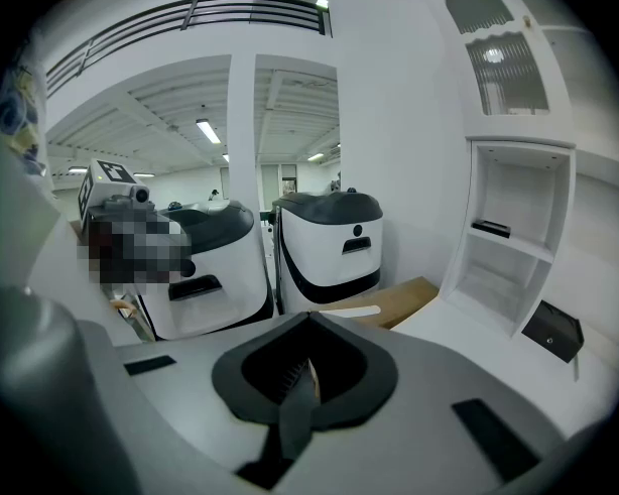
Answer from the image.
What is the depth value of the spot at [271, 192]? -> It's about 3.993m away.
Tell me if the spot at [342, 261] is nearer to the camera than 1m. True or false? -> true
